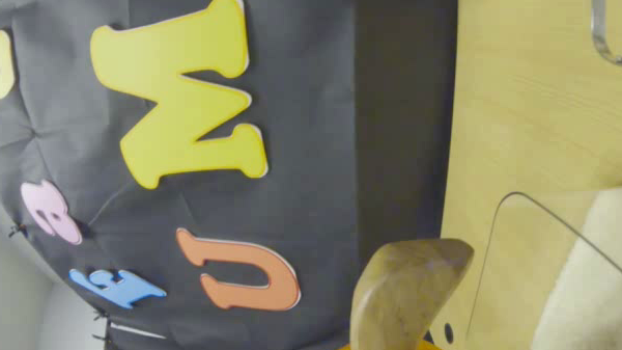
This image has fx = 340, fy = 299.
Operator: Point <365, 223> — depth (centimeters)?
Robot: 69.4 cm
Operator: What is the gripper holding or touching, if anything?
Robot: It can't be seen clearly holding anything, though a curved, wood-coloured piece is near the bottom edge.
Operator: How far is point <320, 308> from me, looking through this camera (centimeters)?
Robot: 84.2 cm
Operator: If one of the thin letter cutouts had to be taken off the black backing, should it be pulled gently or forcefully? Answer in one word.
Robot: Gently
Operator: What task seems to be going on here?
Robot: Unclear from this photo
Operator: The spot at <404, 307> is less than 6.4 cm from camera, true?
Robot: no
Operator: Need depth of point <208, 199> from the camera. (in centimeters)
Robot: 66.7 cm
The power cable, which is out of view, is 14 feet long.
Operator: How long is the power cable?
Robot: 14 feet
